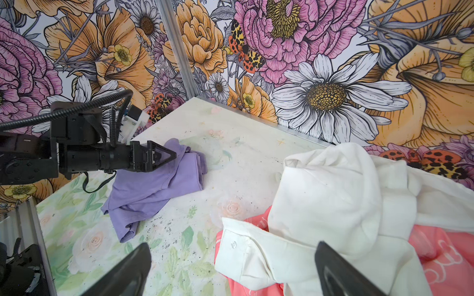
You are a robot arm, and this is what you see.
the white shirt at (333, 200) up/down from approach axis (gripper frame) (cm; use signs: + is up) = -8.6
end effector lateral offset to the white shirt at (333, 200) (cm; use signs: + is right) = 16.1
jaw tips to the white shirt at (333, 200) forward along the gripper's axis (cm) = 13.9
